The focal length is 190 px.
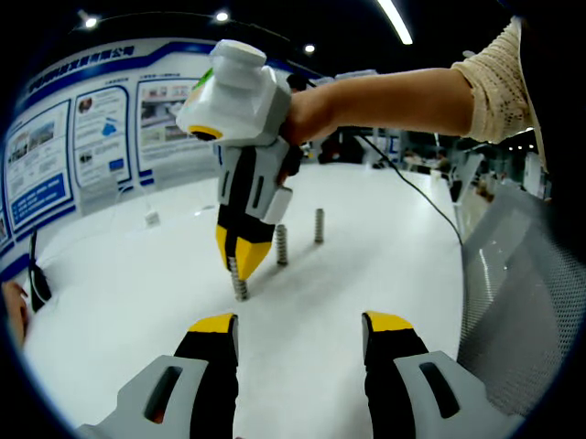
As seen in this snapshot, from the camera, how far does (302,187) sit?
0.716 m

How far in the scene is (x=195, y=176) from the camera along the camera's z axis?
1009 mm

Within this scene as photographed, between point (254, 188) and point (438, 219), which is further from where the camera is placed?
point (438, 219)

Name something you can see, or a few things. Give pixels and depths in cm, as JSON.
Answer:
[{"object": "spring", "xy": [240, 286], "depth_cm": 19.1}]

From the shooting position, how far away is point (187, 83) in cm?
146.3

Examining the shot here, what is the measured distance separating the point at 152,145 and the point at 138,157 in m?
0.191

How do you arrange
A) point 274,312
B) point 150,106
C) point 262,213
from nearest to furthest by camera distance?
point 262,213, point 274,312, point 150,106

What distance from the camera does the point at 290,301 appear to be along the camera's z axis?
0.200m

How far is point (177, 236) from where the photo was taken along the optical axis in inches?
13.57

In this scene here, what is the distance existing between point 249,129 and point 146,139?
6.925 ft

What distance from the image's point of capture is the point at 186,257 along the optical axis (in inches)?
10.84

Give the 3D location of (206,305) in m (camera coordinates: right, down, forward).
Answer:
(-0.100, 0.090, 0.187)

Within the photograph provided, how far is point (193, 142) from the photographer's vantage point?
5.935ft

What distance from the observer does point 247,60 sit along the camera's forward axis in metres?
0.084

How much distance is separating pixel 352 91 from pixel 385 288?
0.220m

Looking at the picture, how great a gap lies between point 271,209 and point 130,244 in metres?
0.375

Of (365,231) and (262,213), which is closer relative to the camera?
(262,213)

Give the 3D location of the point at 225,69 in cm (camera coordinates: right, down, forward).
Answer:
(-4.2, -9.2, 8.3)
